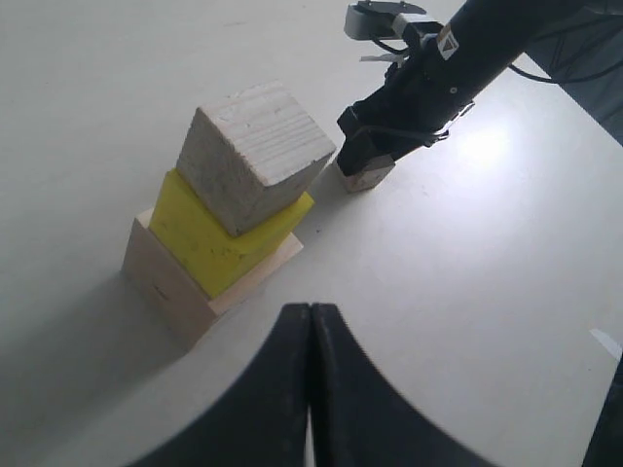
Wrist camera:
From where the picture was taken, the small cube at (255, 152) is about 21.2cm away.
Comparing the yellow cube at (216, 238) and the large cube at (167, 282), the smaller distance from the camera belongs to the yellow cube.
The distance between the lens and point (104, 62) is 44.0cm.
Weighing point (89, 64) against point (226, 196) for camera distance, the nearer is point (226, 196).
